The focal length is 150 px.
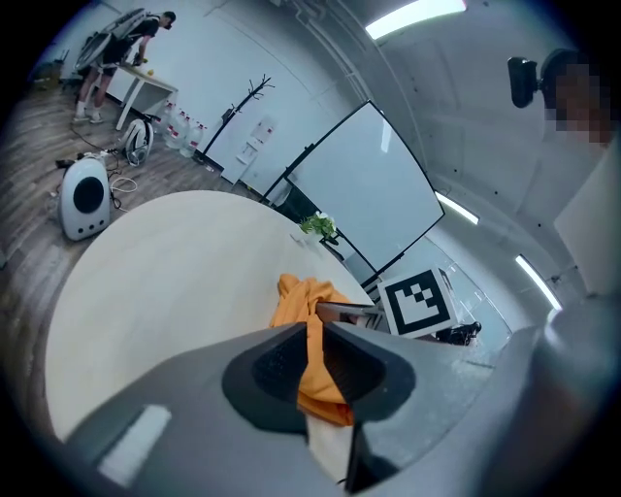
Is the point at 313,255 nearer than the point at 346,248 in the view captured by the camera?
Yes

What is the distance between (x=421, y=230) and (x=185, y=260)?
156.8cm

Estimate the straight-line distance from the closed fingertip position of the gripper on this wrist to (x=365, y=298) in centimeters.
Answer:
70.4

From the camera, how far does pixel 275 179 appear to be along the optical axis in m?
2.550

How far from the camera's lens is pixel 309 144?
2343 mm

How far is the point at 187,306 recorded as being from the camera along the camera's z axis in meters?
0.126

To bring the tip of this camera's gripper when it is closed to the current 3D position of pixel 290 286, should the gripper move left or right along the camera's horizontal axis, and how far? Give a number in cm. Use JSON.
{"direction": "left", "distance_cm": 4.8}

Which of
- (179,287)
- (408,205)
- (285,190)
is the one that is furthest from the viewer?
(285,190)

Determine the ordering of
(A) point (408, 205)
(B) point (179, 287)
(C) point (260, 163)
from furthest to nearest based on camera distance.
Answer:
(C) point (260, 163) > (A) point (408, 205) > (B) point (179, 287)

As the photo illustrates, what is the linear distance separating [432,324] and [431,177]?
4.725 m

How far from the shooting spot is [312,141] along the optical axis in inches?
91.62

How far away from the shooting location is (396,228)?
3.854 ft

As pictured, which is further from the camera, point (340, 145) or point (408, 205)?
point (408, 205)

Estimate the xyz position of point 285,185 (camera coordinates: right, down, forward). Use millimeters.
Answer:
(-527, -1282, 2703)

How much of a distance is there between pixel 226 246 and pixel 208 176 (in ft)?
7.706

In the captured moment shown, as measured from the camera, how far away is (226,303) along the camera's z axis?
0.556ft

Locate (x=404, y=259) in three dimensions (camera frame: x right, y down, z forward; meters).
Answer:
(2.424, 0.220, 3.532)

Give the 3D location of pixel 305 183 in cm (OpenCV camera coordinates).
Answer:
(-5.6, -50.3, 103.5)

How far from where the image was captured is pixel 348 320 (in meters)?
0.182

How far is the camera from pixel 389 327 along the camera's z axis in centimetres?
12.9

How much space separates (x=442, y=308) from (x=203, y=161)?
9.960ft

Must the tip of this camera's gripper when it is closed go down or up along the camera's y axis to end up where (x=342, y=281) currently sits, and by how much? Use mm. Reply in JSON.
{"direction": "down", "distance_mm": 77}

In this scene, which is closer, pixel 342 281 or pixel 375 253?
pixel 342 281

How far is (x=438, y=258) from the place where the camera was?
9.765 ft

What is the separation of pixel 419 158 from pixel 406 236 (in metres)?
3.190

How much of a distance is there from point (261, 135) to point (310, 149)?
178.5 centimetres

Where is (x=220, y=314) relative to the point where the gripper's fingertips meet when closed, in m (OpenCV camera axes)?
(-0.119, 0.023, 0.043)
